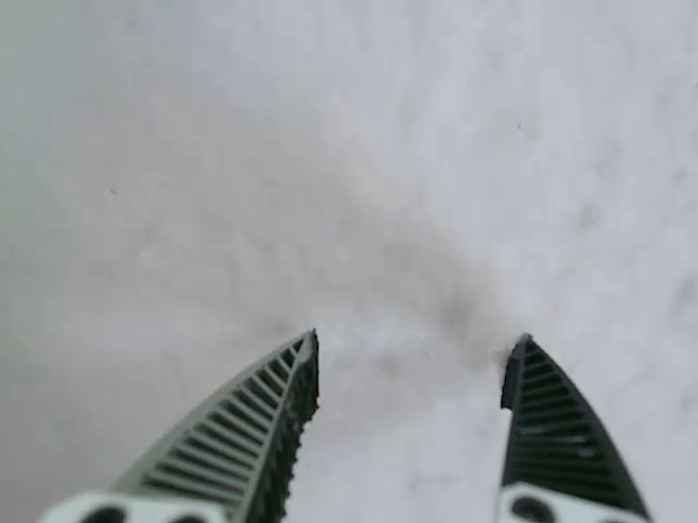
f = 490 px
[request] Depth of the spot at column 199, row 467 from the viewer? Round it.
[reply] ~8 cm
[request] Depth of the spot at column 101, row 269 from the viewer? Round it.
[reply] ~13 cm
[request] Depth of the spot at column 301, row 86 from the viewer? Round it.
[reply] ~12 cm
